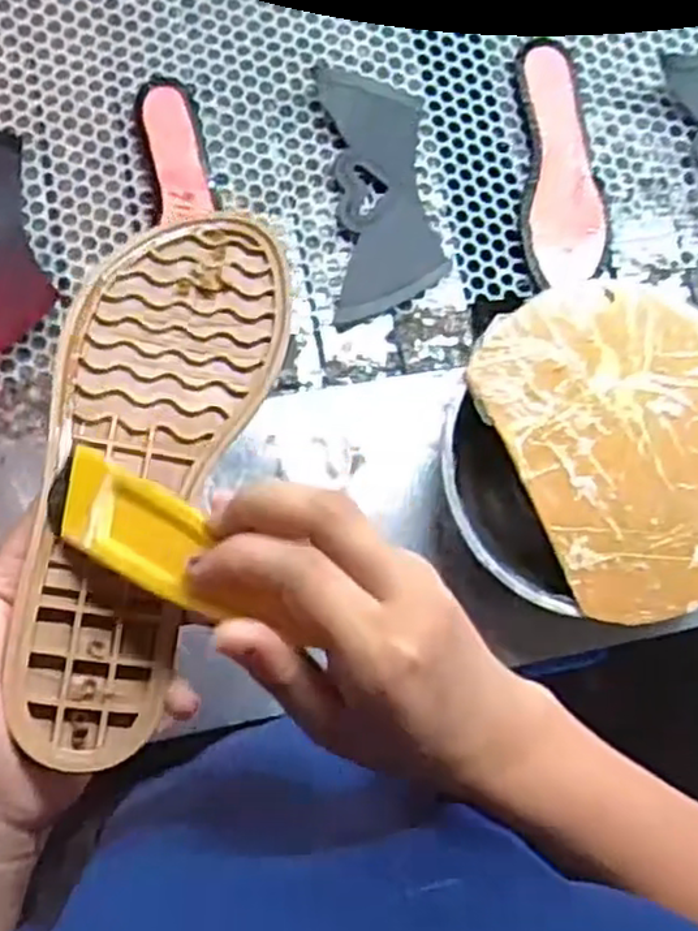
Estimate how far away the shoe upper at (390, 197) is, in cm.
73.3
